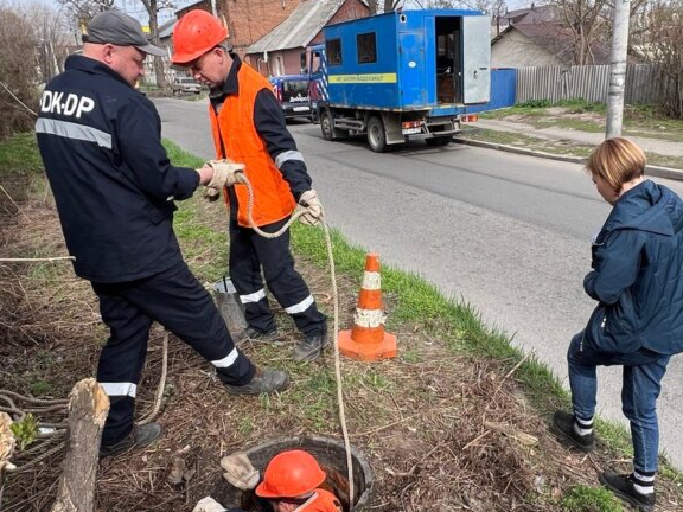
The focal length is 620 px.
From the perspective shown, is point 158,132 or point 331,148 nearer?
point 158,132

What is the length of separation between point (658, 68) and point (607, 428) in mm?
16857

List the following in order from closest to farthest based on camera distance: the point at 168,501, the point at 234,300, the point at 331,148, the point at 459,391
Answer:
the point at 168,501 → the point at 459,391 → the point at 234,300 → the point at 331,148

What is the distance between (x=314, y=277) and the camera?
5488mm

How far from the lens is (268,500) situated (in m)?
2.71

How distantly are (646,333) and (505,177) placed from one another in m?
8.53

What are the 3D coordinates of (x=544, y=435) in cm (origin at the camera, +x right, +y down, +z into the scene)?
(107, 95, 312)

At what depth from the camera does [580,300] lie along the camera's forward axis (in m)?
5.02

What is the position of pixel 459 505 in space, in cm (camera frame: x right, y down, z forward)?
(51, 107, 257)

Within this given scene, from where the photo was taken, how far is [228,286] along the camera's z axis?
14.5 feet

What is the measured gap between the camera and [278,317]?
4635mm

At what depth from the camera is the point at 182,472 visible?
9.72 feet

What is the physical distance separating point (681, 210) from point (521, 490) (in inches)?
55.2

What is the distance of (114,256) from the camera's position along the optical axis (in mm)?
2914

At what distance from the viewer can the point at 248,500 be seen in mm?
2868

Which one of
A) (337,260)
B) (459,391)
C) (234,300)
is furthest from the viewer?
(337,260)

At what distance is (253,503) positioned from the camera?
9.39 feet

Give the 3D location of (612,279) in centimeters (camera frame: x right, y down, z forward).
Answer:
(112, 9, 246)

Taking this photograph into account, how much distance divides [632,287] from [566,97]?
21.7 metres

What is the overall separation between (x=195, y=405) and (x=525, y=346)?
7.41 feet

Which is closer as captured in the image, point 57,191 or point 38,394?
point 57,191

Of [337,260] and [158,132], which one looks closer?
[158,132]

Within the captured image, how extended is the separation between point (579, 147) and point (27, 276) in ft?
36.6
